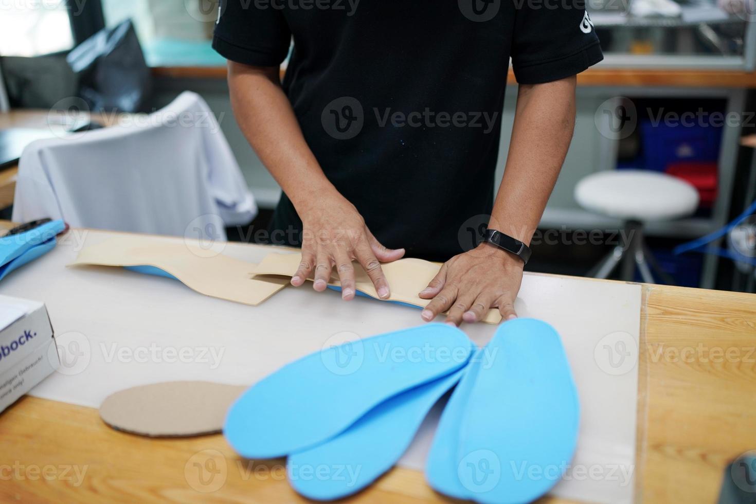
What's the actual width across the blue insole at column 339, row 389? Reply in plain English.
Side to side, the width of the blue insole at column 339, row 389 is about 9 centimetres.
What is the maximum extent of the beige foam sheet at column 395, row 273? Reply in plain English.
The true length of the beige foam sheet at column 395, row 273, not its pixel size, is 33 centimetres.
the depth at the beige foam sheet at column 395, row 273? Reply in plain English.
The range from the camera to the beige foam sheet at column 395, row 273 is 124 centimetres.
